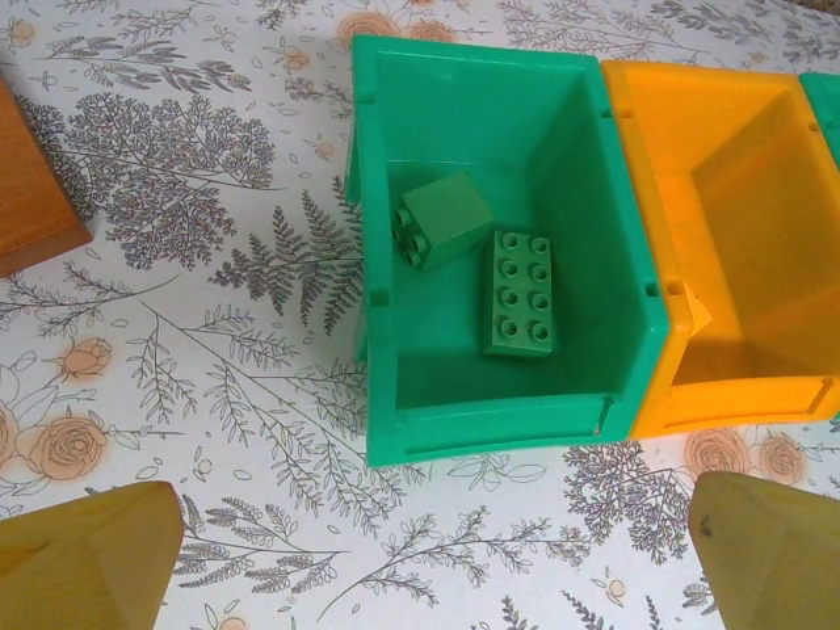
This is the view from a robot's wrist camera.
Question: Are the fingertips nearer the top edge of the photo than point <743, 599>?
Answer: yes

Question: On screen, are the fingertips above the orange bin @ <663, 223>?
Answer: no

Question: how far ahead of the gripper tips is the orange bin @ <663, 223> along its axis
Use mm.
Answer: 147 millimeters

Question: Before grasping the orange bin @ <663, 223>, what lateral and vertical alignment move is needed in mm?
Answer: 101 millimeters right; 11 millimeters up

